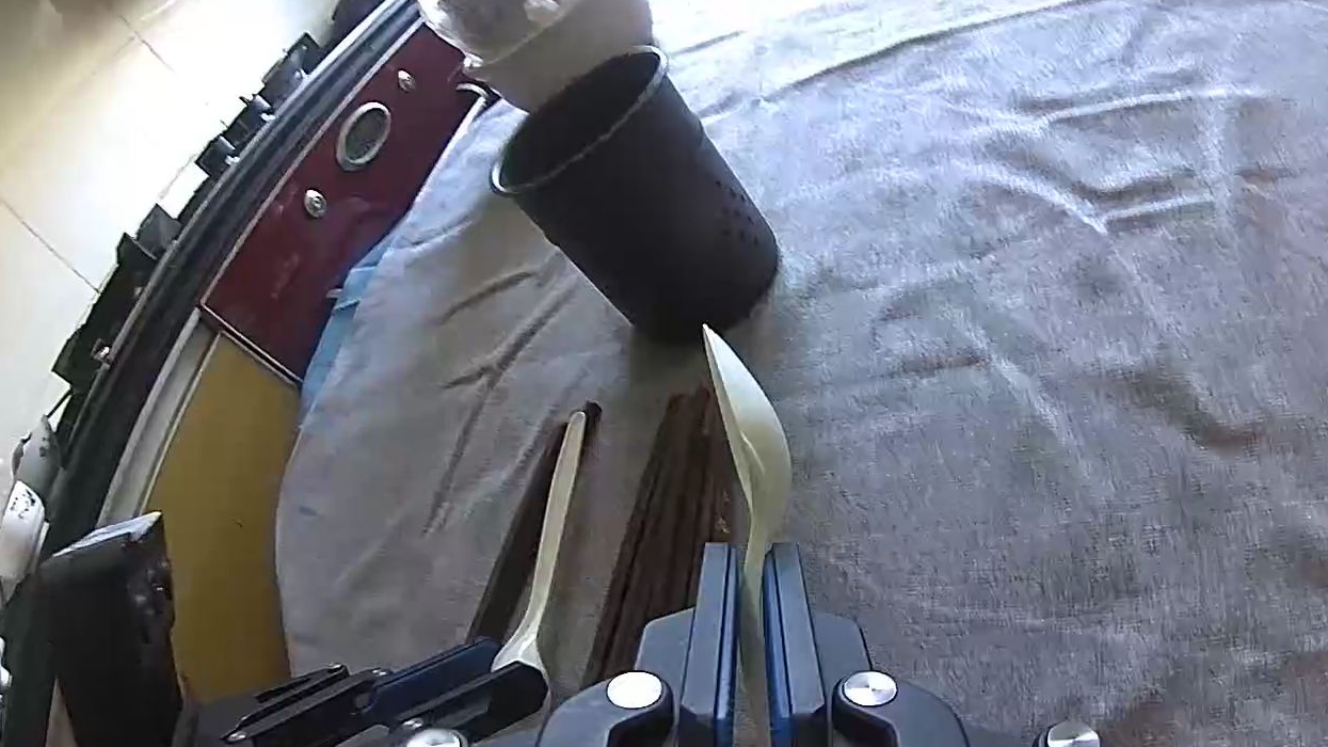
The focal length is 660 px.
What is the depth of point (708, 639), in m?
0.09
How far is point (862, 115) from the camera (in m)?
0.32
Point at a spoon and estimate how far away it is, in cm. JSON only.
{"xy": [751, 425], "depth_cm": 13.0}
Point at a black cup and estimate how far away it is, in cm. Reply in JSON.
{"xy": [614, 164], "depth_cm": 20.9}
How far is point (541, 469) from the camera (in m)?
0.28
